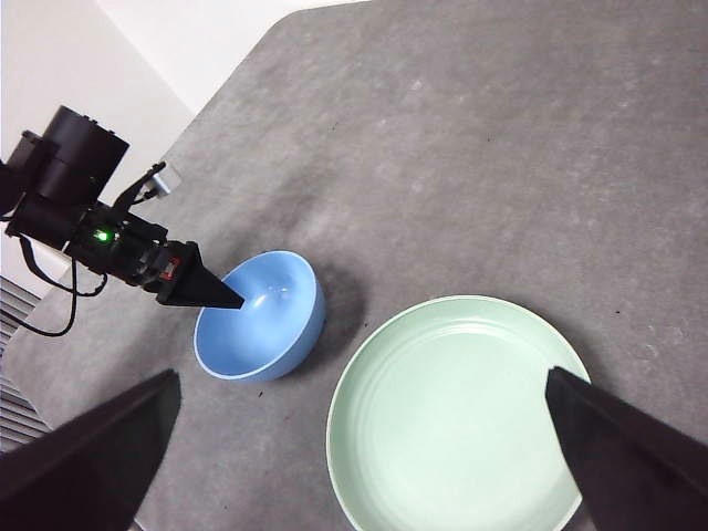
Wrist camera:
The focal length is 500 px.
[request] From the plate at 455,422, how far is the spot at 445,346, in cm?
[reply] 6.4 centimetres
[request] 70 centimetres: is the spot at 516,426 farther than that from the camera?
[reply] nope
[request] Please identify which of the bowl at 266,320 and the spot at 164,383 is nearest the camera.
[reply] the spot at 164,383
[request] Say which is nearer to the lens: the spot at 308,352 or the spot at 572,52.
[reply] the spot at 308,352
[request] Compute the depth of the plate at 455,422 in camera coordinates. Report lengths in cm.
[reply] 37.9 centimetres
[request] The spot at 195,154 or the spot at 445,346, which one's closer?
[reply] the spot at 445,346
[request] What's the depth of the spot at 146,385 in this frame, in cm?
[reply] 11.0 centimetres
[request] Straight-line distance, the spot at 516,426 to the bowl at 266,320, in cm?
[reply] 27.1 centimetres
